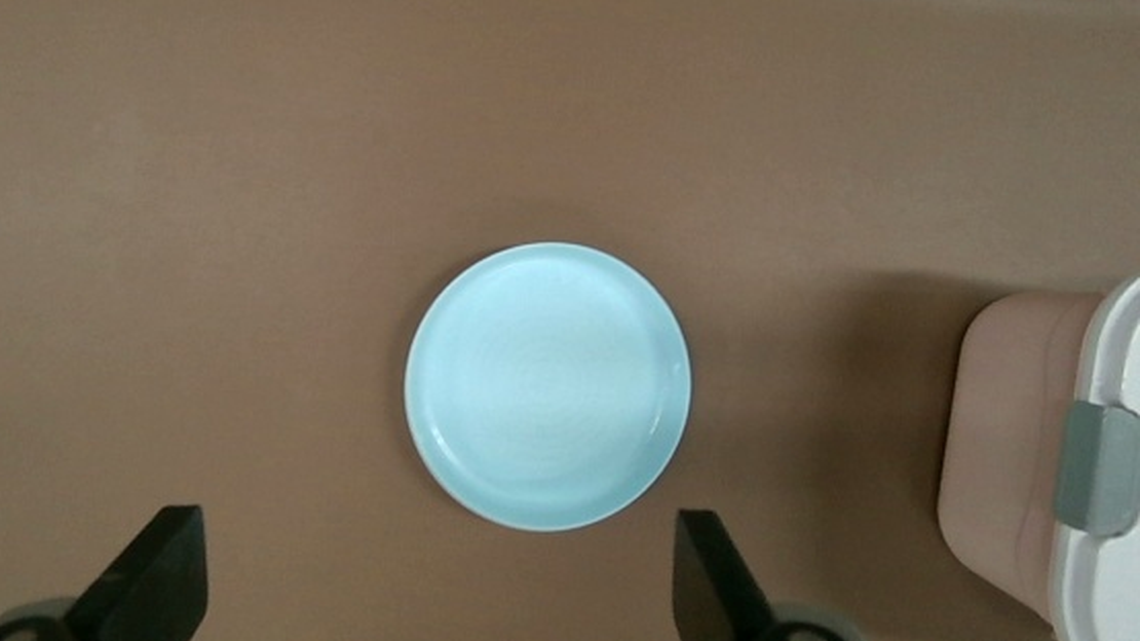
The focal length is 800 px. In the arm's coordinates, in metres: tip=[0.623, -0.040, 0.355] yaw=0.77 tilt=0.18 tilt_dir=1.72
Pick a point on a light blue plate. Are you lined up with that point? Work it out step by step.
Light blue plate: at (549, 385)
Going straight down, the gripper lands at: (418, 380)
Gap right in the image: about 0.087 m
Gap up in the image: about -0.006 m
Image right, in the arm's axes = (cos(yaw), sin(yaw)) = (cos(0.77), sin(0.77)) = (0.718, 0.696)
Image up, in the arm's axes = (-sin(yaw), cos(yaw)) = (-0.696, 0.718)
Move = gap right * image right + gap up * image up = 0.087 * (0.718, 0.696) + (-0.006) * (-0.696, 0.718) = (0.067, 0.056) m
Target = tip + move = (0.623, -0.040) + (0.067, 0.056) = (0.690, 0.016) m
Length of the move = sqrt(0.067^2 + 0.056^2) = 0.087 m
Lined up (within 0.02 m)? 0.087 >= 0.02, so no
